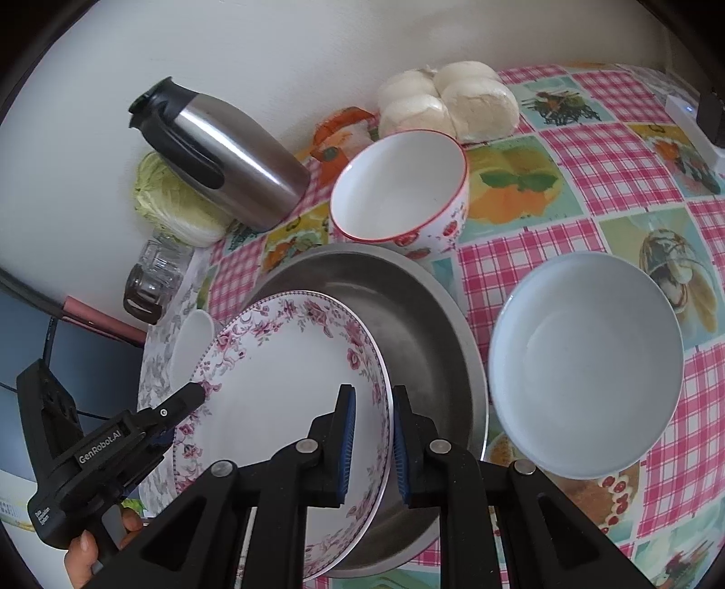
How much farther away does point column 399, row 250 sit than point column 295, row 515? Give it in metres.
Answer: 0.136 m farther.
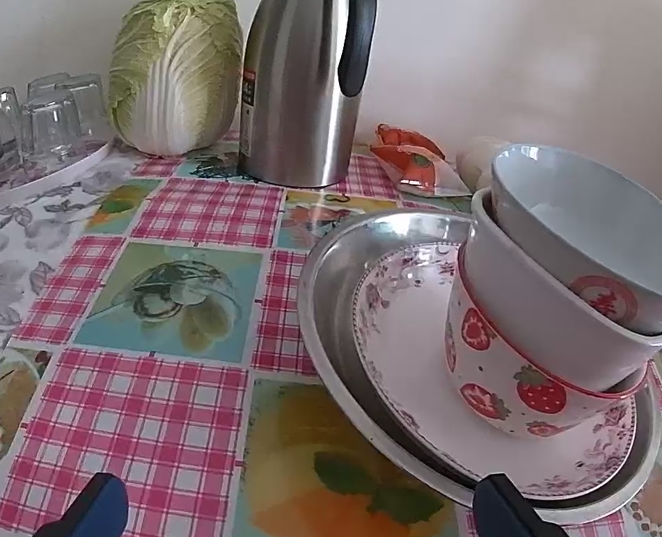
How much farther away does point column 58, row 181 sit than point column 389, row 274? Give it in metres.
Answer: 0.149 m farther.
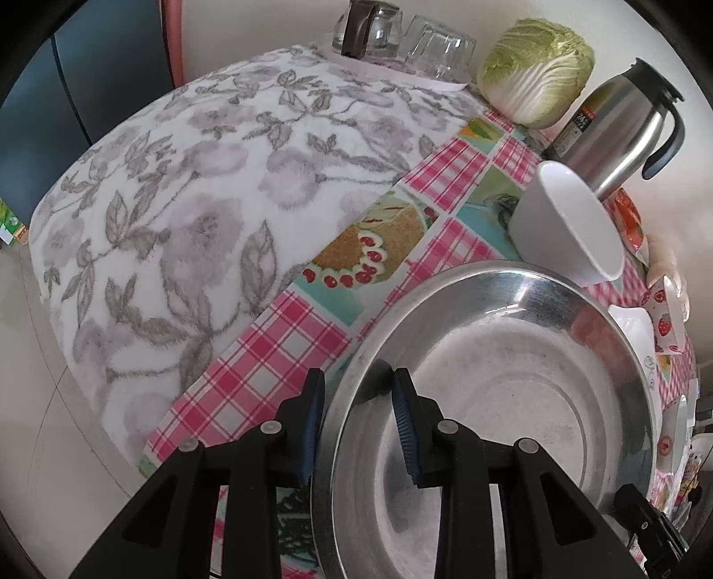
How much farther away does point column 488, row 130 sit than point column 216, row 348? Give it in metres.
Answer: 0.135 m farther.
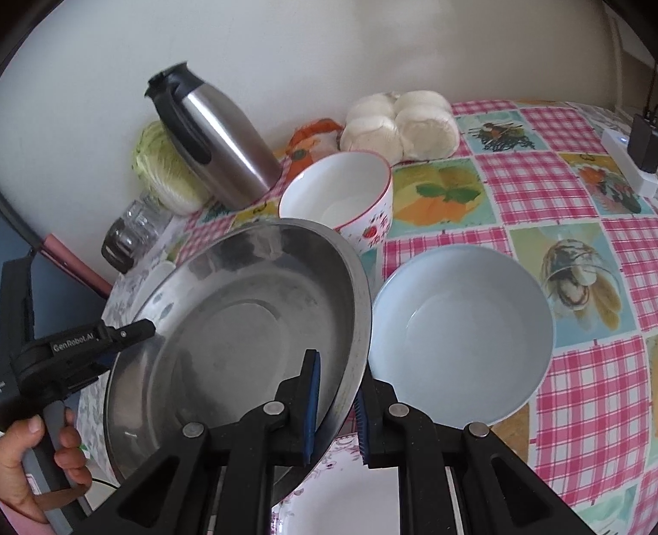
How much farther away does point column 112, row 270 sit than point column 155, row 114? Give it in metres.
Answer: 0.651 m farther.
